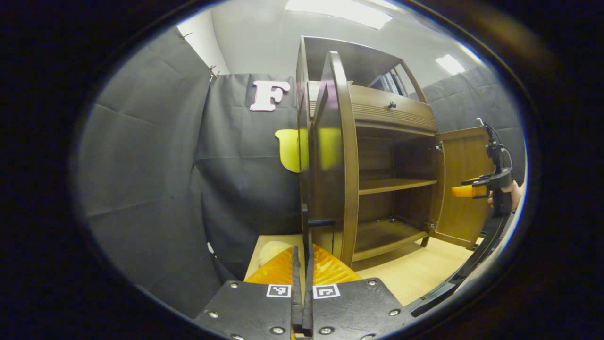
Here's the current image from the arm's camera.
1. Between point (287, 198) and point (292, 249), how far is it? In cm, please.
Roughly 61.8 cm in a straight line.
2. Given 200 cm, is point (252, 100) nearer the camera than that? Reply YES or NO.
YES
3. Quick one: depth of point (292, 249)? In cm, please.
Estimated at 11.9 cm.
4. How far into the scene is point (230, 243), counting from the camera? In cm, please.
Maybe 68.0 cm.
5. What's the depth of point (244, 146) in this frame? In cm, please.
Point (244, 146) sits about 71.5 cm away.
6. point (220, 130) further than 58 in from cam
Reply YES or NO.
NO
